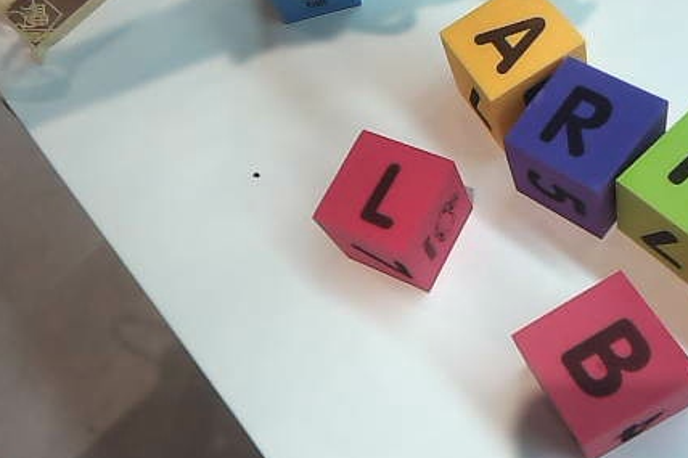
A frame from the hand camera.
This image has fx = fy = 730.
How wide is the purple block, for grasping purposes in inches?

2.0in

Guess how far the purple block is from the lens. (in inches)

12.4in

